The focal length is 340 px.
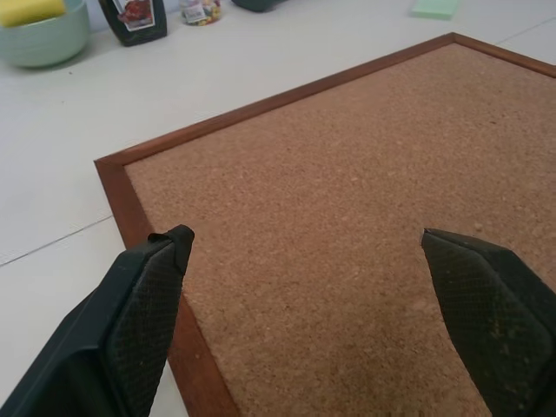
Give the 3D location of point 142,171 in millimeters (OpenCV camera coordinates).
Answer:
(-100, -29, 248)

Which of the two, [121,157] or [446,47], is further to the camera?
[446,47]

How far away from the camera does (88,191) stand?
0.823ft

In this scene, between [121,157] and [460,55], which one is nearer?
[121,157]

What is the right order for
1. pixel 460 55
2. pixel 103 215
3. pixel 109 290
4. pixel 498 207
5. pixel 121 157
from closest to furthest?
1. pixel 109 290
2. pixel 498 207
3. pixel 103 215
4. pixel 121 157
5. pixel 460 55

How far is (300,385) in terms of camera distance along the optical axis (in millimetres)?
141

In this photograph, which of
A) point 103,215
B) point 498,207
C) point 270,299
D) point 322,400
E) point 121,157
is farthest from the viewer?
point 121,157

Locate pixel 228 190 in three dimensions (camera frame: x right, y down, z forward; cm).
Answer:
(-3.4, -1.4, 22.6)

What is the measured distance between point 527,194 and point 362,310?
13.4 centimetres

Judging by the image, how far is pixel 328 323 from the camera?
0.158 meters

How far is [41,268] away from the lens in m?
0.204

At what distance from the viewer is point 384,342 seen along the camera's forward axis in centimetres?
15.0

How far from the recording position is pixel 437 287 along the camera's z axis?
9.5 cm

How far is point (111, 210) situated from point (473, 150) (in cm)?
24.9

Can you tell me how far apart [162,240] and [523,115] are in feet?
0.960

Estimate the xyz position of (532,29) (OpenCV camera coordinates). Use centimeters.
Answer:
(30.3, -21.9, 40.8)

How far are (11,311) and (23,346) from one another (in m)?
0.026

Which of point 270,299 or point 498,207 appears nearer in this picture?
point 270,299

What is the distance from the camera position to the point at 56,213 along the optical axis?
237mm

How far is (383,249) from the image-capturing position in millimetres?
185

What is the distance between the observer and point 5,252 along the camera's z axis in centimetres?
21.5

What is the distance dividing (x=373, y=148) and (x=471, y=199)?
0.074 metres

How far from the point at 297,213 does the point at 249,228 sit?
3.0 centimetres
